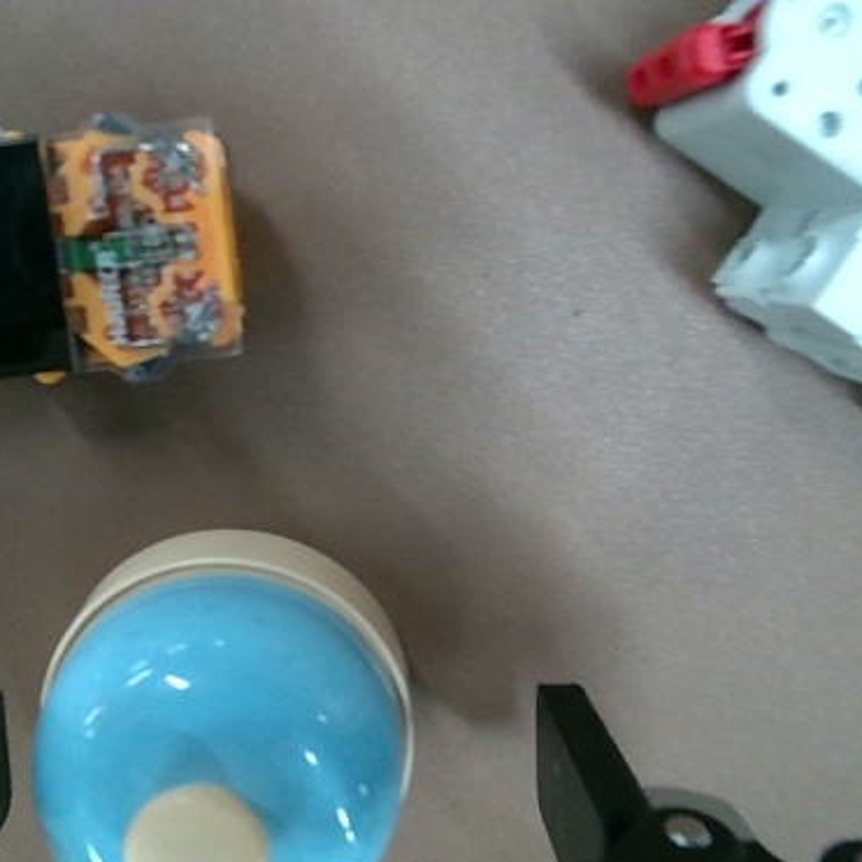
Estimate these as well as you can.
What's the horizontal offset of the blue bell at (221, 742) from the tool tip in this view, in cm?

left by 0.4 centimetres

What depth would a depth sensor at the camera report for the blue bell at (221, 742), in cm?

12.3 centimetres

